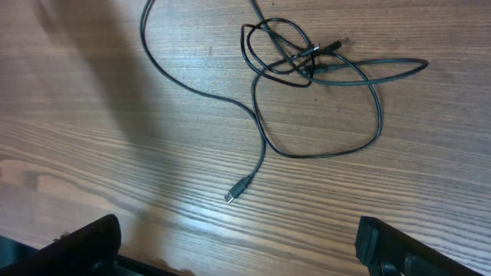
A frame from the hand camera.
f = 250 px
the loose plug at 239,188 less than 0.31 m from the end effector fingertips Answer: Yes.
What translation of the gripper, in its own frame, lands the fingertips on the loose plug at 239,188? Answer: Left: 0.006 m, down: 0.132 m, forward: 0.208 m.
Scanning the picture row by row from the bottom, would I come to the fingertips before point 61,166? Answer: Yes.
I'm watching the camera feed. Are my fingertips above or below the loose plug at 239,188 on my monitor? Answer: Below.
